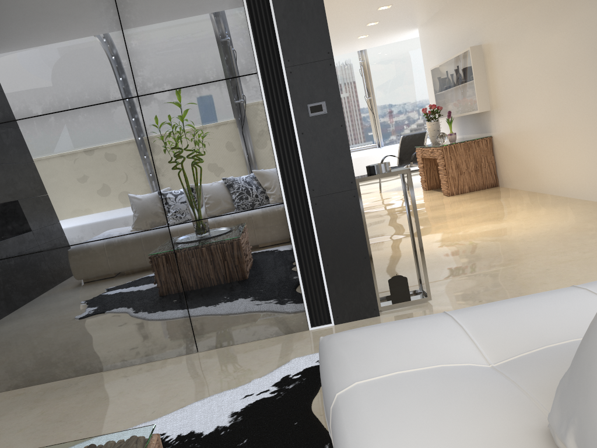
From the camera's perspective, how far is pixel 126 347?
3.20m

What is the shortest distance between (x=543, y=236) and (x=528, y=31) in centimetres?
288

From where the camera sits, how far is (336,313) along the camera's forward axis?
3228 mm

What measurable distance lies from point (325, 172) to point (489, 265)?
62.9 inches

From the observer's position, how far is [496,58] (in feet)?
22.6

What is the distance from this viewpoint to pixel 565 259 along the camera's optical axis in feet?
11.9

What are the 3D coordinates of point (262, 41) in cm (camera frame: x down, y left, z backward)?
(-106, 21, -299)

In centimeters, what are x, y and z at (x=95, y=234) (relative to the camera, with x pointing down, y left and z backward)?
(6, 122, -310)

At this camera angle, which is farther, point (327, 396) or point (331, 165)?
point (331, 165)

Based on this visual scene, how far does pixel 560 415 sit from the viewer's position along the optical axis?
2.97 ft

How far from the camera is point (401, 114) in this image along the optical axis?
41.8 feet

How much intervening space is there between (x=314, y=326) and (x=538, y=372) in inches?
80.8

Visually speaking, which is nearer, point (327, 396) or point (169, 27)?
point (327, 396)

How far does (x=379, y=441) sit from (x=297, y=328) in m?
2.14

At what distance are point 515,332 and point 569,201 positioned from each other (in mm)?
4696

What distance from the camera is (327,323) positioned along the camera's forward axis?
10.6 ft

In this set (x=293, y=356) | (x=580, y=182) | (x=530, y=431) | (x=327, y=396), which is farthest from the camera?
(x=580, y=182)

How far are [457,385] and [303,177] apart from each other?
2.00m

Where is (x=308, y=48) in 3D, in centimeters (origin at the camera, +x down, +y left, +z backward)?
(-102, -6, -300)

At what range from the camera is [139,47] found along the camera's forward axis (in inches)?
117

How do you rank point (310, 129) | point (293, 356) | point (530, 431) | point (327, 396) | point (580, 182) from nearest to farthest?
point (530, 431)
point (327, 396)
point (293, 356)
point (310, 129)
point (580, 182)

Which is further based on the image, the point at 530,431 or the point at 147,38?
the point at 147,38

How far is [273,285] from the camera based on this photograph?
3.19 meters
